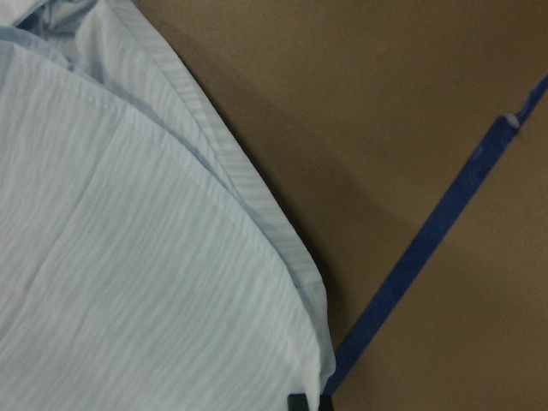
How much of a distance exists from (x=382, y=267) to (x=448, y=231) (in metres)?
0.031

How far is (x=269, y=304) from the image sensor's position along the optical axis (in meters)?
0.172

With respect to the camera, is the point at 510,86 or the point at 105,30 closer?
the point at 510,86

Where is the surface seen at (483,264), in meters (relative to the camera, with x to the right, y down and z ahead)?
(0.088, 0.025, 0.166)

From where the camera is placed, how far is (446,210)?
16.7 centimetres

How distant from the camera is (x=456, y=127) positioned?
0.534ft

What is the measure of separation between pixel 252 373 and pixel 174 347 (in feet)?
0.132

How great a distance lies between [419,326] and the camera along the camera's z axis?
0.173 m

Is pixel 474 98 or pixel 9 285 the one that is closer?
pixel 474 98

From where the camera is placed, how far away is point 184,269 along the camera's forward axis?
0.185 metres

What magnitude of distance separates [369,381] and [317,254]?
6.2cm

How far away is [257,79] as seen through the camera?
6.82 inches

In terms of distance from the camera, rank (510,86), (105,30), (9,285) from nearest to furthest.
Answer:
(510,86), (105,30), (9,285)

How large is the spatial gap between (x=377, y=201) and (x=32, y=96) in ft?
0.559

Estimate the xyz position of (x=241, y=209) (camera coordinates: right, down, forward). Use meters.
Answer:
(-0.015, 0.002, 0.177)

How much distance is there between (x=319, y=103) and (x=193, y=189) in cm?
6.8

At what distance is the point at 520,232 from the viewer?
163 millimetres

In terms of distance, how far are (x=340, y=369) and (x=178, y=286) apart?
84 mm

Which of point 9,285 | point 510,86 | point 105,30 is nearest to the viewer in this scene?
point 510,86

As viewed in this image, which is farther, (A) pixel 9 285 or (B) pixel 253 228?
(A) pixel 9 285

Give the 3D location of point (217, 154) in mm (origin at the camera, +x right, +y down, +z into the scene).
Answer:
(-26, -22, 179)

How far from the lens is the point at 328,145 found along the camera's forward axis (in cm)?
17.1

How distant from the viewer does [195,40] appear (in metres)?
0.175
